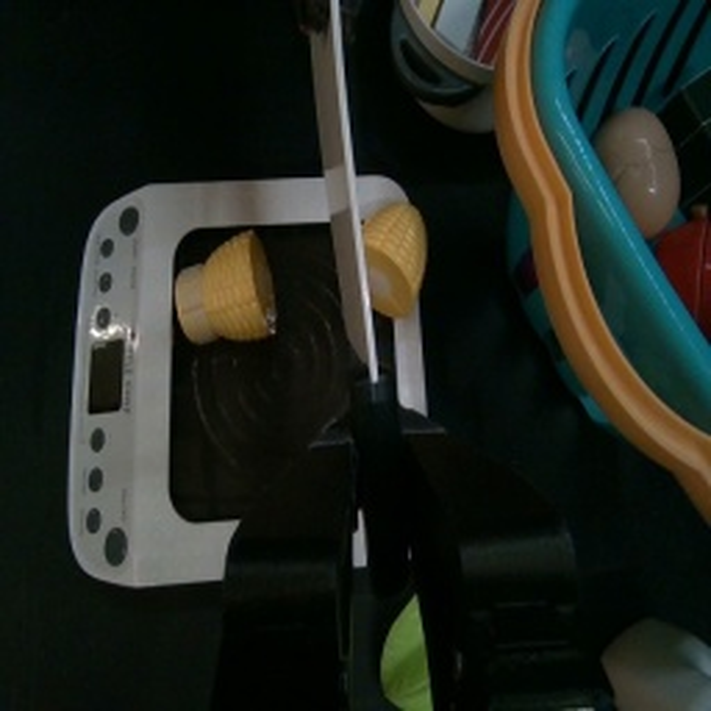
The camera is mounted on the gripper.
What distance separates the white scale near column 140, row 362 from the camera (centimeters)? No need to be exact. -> Roughly 23 cm from the viewpoint.
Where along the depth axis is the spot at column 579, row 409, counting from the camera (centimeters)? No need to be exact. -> Maybe 27 cm.
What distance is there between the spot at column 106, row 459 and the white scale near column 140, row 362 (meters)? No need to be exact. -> Roughly 0.04 m.
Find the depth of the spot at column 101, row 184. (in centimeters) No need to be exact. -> Roughly 28 cm from the viewpoint.
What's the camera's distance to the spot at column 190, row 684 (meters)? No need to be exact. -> 0.23 m, roughly.
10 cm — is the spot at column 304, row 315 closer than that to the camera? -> No.
